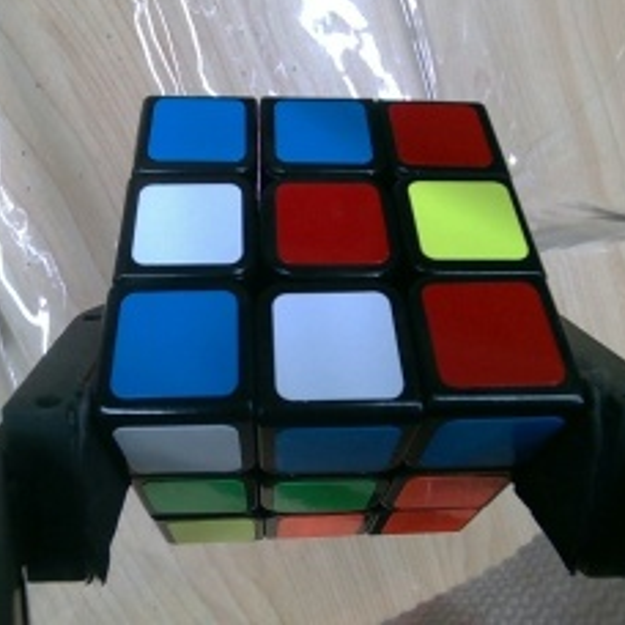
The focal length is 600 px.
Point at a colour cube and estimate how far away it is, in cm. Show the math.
Position in the image: (335, 385)
Edge pixels: (108, 319), (557, 319)
Apparent span = 557 − 108 = 449 px
Real span ≈ 5.6 cm
Distance = focal length × real span ÷ apparent span = 600 × 5.6 ÷ 449 = 7.5 cm
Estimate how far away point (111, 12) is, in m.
0.216
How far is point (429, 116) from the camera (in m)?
0.094
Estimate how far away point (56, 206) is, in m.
0.223
